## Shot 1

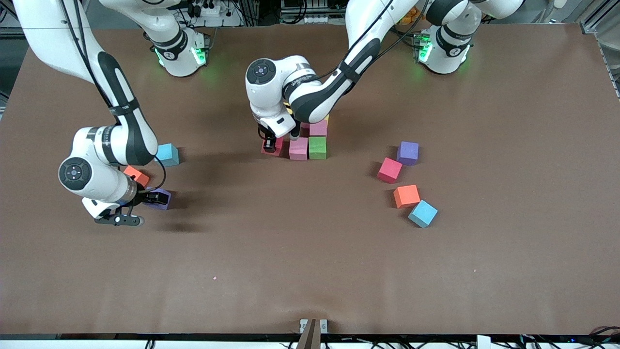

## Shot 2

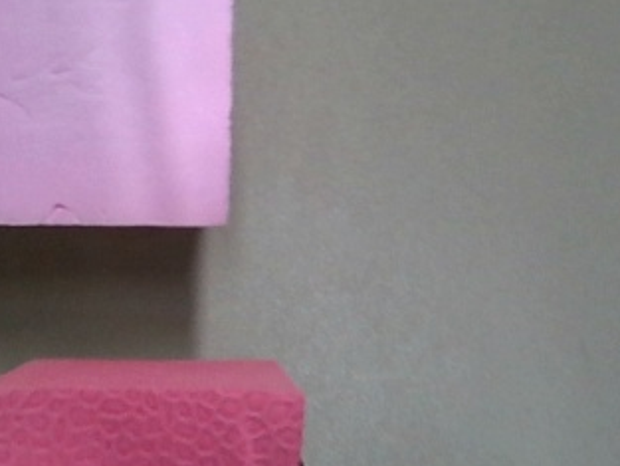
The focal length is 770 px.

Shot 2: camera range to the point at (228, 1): 165 mm.
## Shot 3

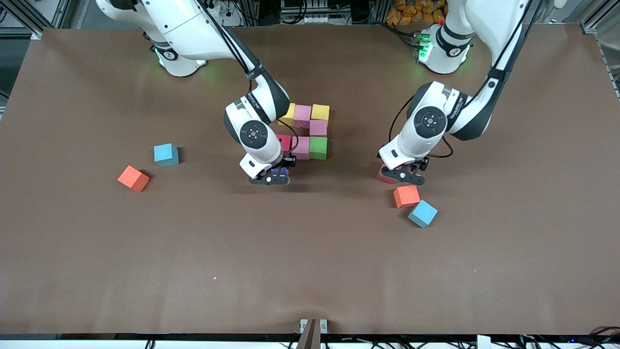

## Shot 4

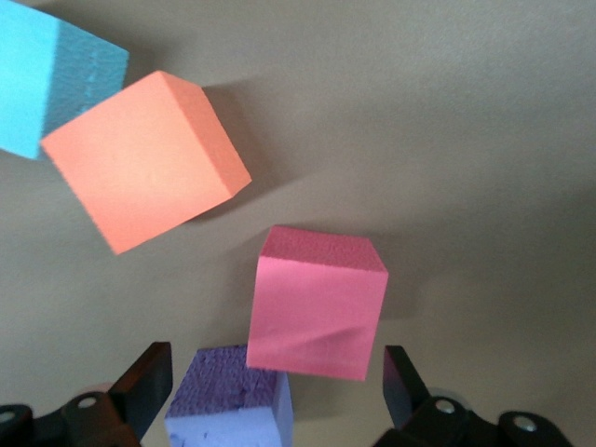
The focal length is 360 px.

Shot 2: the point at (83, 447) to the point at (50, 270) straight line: 115 mm.
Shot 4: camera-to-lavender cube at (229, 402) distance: 191 mm.
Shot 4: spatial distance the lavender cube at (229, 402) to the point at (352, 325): 80 mm.
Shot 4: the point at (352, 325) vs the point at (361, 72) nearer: The point at (352, 325).
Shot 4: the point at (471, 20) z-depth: 190 mm.
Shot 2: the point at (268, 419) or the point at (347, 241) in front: The point at (268, 419).
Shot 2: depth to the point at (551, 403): 265 mm.
